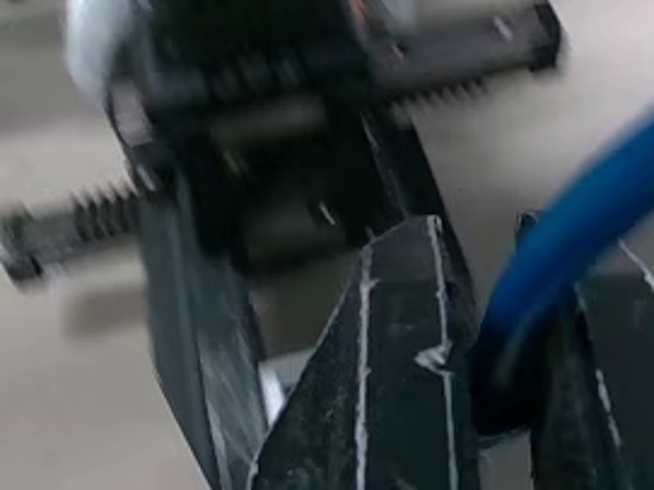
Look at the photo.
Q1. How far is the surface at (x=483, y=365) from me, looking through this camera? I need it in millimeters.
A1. 79mm

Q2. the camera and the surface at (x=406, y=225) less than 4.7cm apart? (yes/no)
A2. no

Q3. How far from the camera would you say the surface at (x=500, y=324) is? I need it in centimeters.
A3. 7.6cm

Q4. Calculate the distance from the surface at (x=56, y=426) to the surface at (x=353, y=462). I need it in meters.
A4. 0.129m

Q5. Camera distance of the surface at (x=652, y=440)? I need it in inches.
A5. 2.6in

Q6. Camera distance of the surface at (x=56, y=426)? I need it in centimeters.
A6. 18.1cm

